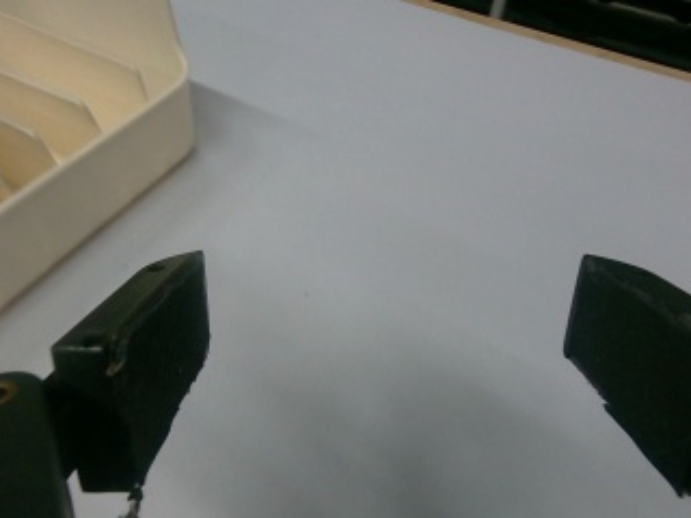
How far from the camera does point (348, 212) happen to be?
0.253m

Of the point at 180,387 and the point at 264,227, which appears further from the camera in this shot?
the point at 264,227

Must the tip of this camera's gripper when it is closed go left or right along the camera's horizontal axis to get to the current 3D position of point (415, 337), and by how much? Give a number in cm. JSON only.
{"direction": "right", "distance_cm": 2.4}

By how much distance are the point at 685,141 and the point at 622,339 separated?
0.300 meters

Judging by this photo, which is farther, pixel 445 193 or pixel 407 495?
pixel 445 193

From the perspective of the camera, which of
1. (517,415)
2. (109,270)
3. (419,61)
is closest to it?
(517,415)

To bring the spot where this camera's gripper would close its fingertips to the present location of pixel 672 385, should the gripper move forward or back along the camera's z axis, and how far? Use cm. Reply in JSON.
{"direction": "back", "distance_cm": 4.2}

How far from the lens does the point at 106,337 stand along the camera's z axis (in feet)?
0.210

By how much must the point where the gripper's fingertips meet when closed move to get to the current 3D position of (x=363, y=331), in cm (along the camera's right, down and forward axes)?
(0.1, 2.6, 9.7)

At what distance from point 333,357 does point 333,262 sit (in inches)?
2.01

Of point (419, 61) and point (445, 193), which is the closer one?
point (445, 193)

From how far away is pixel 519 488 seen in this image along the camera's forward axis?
0.568 ft

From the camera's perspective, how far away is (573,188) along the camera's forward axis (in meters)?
0.273

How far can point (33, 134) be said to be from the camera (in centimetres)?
18.7

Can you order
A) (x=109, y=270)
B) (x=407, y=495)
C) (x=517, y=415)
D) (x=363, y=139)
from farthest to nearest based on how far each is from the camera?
(x=363, y=139), (x=109, y=270), (x=517, y=415), (x=407, y=495)

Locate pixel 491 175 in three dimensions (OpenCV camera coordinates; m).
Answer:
(0.086, -0.049, 0.277)

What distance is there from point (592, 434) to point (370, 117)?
0.712 feet

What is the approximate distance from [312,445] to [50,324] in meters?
0.127

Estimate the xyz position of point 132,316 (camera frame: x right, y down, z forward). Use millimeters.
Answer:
(-32, 9, 70)

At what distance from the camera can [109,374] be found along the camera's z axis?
63 millimetres

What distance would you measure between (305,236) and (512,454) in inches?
5.36

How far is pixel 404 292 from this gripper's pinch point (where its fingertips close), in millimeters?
114

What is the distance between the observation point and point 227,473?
0.562 feet

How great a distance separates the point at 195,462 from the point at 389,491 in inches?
2.85

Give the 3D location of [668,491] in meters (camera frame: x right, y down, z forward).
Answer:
(0.120, 0.087, 0.175)

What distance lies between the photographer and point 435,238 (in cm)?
24.5

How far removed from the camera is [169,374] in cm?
7.9
